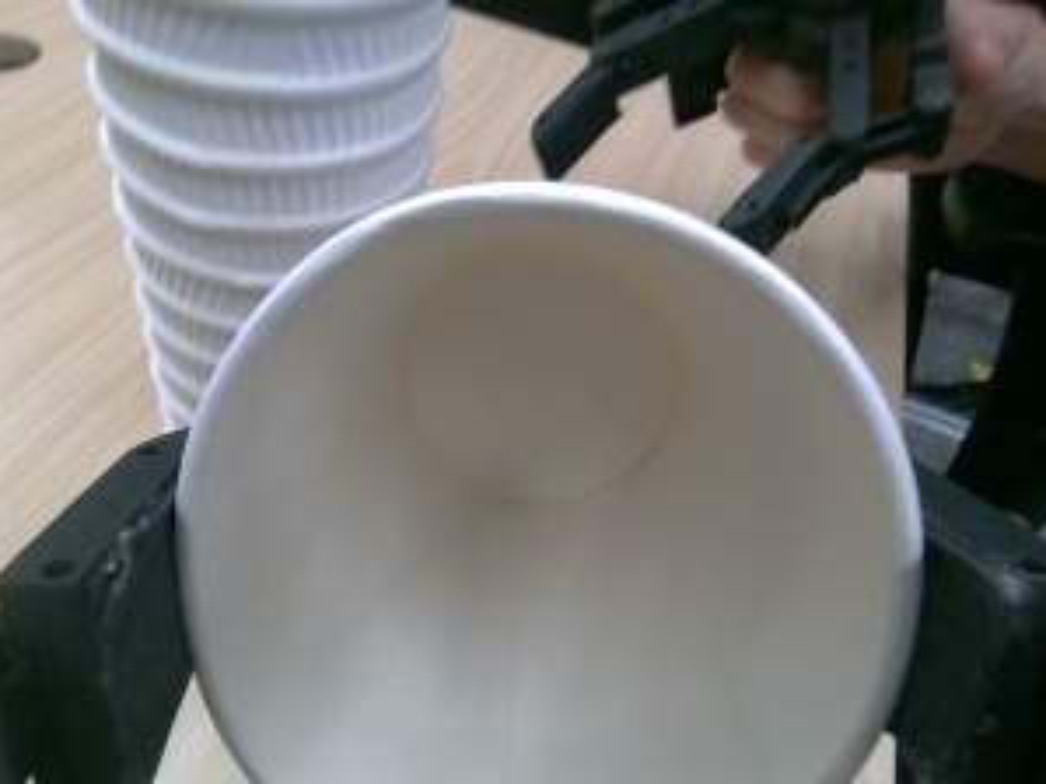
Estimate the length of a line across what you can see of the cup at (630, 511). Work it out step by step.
Physical size ≈ 7.0 cm
Endpoints: (180, 511), (918, 511)
Apparent size = 918 − 180 = 738 px
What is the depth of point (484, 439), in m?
0.13
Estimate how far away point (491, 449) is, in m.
0.13
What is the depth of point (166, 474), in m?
0.08
